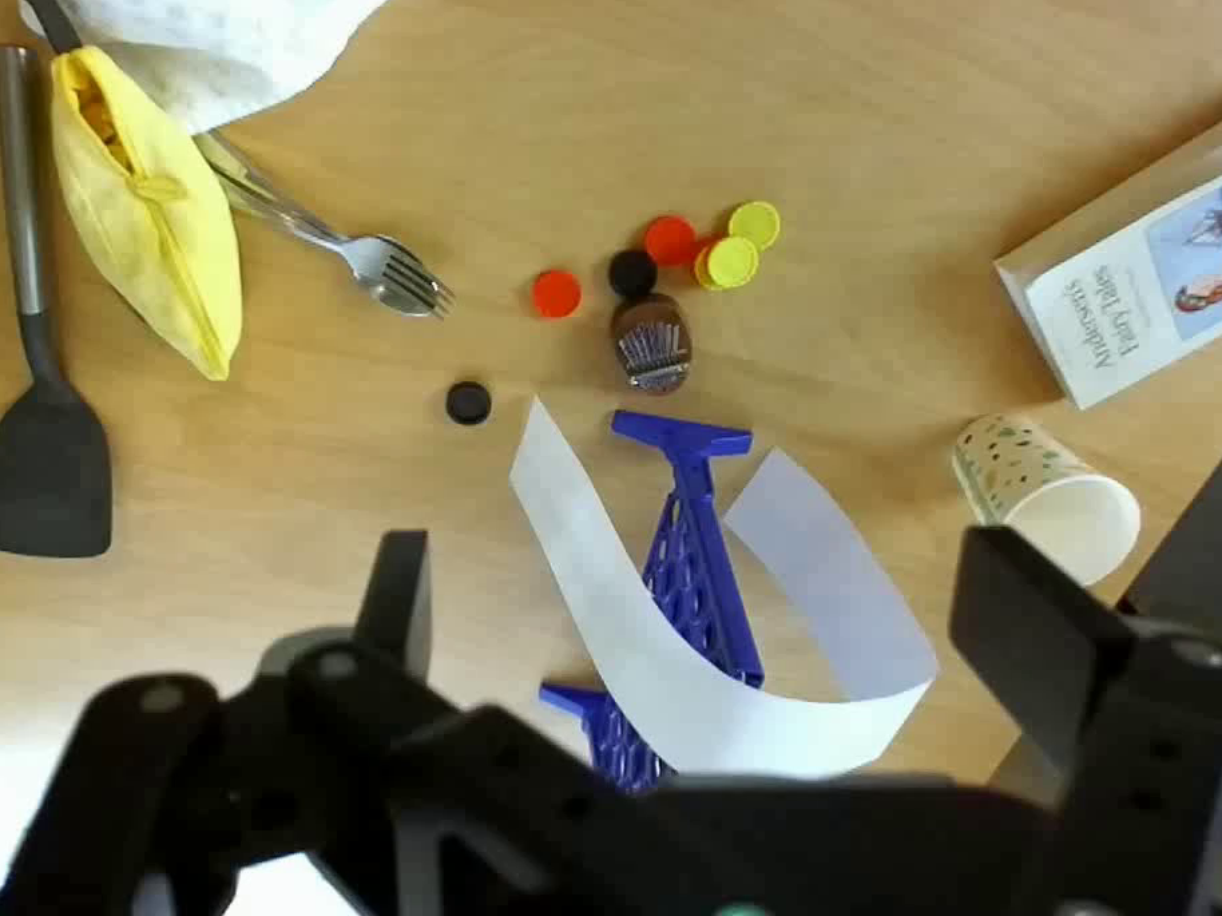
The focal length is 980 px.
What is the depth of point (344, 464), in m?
0.733
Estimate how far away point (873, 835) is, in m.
0.089
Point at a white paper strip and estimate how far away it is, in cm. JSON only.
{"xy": [669, 674], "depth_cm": 52.3}
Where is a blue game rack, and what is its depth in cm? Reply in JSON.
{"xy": [702, 567], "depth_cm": 59.8}
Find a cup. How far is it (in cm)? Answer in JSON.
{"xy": [1042, 488], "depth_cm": 61.5}
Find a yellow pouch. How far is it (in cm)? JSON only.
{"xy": [146, 206], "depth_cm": 57.0}
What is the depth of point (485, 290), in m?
0.662
